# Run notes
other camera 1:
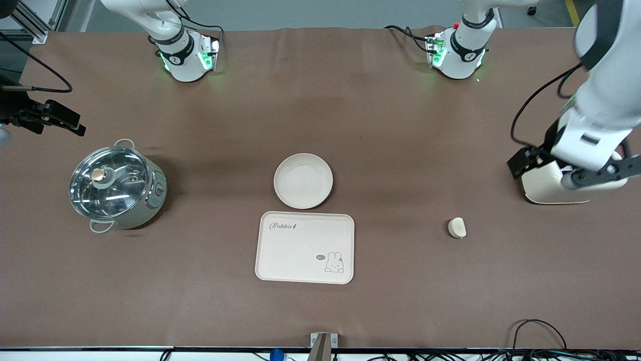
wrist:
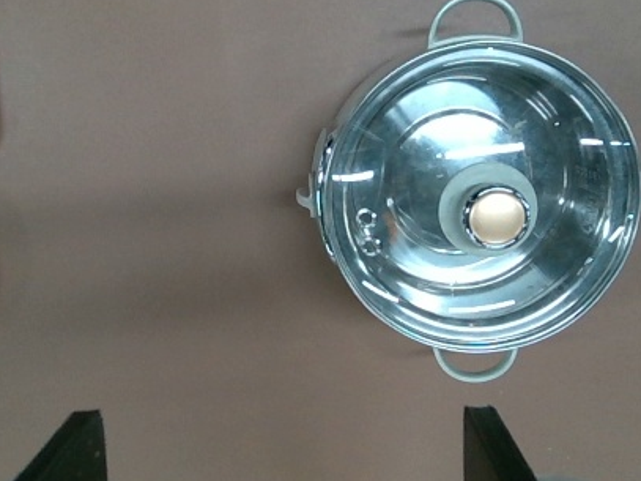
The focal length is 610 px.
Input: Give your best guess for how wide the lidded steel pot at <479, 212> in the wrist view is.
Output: 24.3 cm
